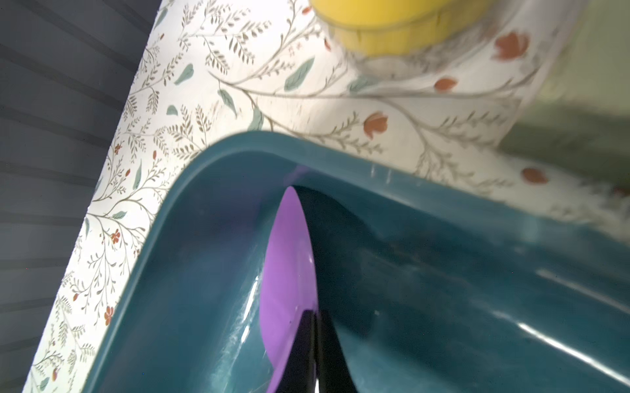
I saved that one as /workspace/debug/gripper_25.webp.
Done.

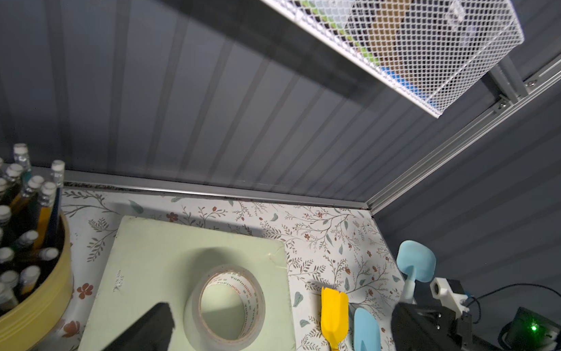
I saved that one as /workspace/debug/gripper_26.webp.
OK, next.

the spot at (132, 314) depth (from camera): 264 mm
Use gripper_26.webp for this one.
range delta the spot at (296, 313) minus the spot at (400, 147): -191 mm
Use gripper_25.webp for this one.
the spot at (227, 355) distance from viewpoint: 149 mm
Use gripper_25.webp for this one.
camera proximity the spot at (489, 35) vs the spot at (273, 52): the spot at (489, 35)
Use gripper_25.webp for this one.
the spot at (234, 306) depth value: 152 mm
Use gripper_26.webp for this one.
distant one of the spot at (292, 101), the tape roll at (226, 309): the spot at (292, 101)
